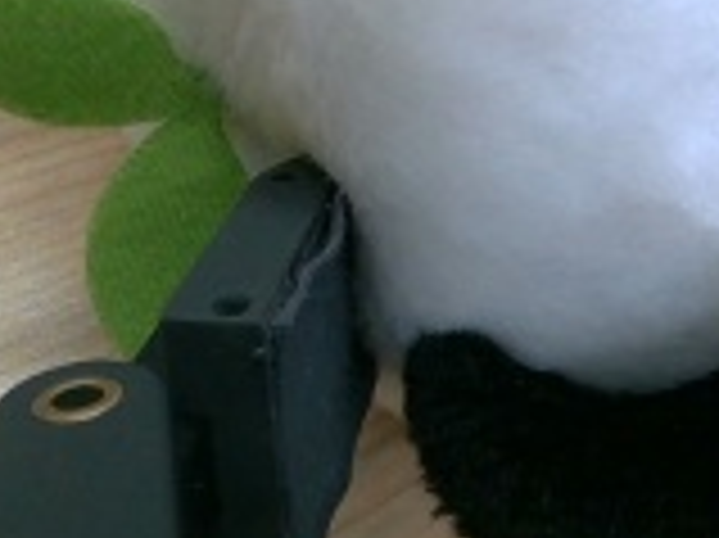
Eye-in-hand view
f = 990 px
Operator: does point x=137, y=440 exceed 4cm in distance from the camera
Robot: Yes.
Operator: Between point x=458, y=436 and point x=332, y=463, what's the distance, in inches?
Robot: 0.4in.
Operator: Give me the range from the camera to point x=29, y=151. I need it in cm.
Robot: 14.5cm.
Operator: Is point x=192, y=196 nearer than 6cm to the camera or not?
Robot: No.
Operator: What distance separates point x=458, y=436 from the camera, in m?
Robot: 0.084m.
